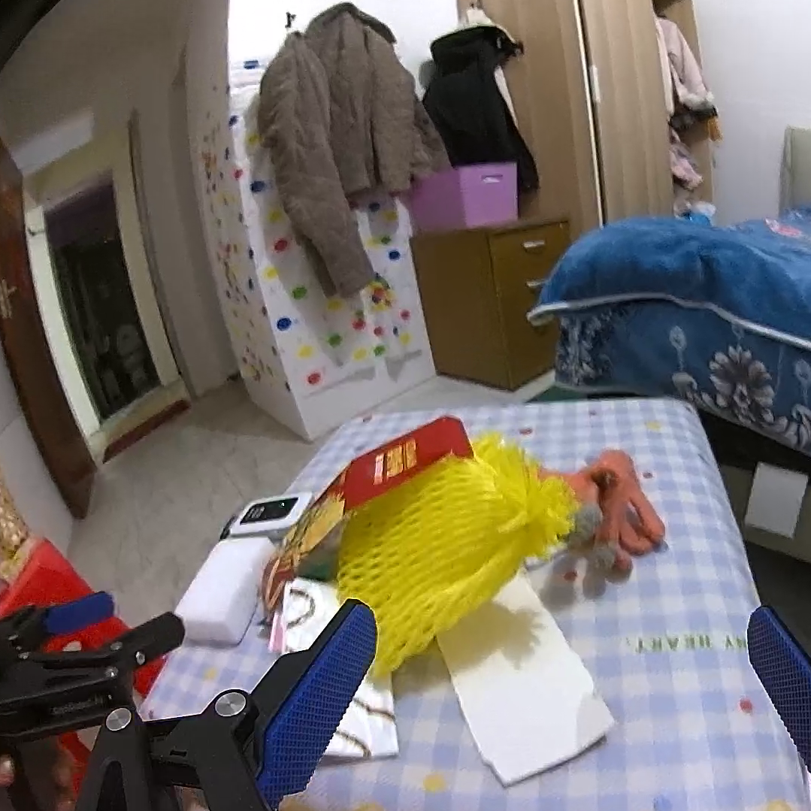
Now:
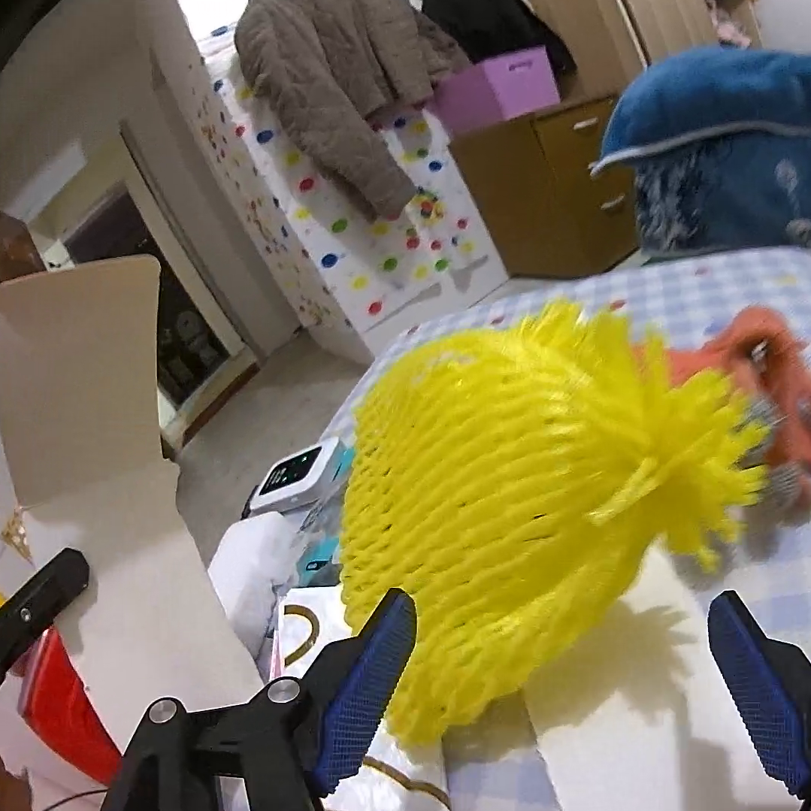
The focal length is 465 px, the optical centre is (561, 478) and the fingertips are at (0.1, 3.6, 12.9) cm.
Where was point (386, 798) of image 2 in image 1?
[354, 718]
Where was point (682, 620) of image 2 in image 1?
[537, 616]
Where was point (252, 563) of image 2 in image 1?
[246, 571]
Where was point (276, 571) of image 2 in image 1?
[260, 581]
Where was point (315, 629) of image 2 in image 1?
[312, 607]
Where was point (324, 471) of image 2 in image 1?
[302, 515]
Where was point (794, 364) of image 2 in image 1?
[628, 489]
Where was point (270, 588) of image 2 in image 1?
[255, 593]
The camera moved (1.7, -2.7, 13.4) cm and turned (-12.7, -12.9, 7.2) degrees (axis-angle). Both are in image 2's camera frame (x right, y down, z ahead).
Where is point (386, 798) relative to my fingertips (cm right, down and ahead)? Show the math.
In image 1: (354, 718)
Lens distortion: too large to triangulate
Estimated depth: about 13.7 cm
Right of the camera: about -6.7 cm
Down from the camera: about 12.2 cm
Offset = (right, down, depth) - fingertips = (-6.7, 12.2, 13.7) - (0.1, 3.6, 12.9) = (-6.8, 8.6, 0.8) cm
If I closed now, would that point be between the fingertips? no
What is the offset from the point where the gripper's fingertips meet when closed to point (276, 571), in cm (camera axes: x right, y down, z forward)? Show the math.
In image 1: (260, 581)
Lens distortion: too large to triangulate
Estimated depth: about 25.4 cm
Right of the camera: about -18.4 cm
Down from the camera: about 6.0 cm
Offset = (right, down, depth) - fingertips = (-18.4, 6.0, 25.4) - (0.1, 3.6, 12.9) = (-18.5, 2.4, 12.5) cm
If I closed now, would that point be between the fingertips? no
